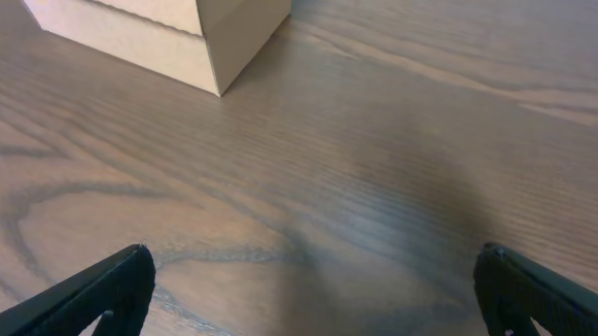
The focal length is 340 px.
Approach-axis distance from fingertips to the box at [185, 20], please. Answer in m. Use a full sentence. For the fingertips to be even with the box at [185, 20], the arm must advance 0.154 metres.
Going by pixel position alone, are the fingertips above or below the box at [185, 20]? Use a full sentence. In the 2D image, the fingertips are below the box at [185, 20].
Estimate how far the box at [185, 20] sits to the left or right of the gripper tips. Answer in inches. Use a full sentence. The horizontal offset in the image from the tool tip to the box at [185, 20] is 3.2 inches left.
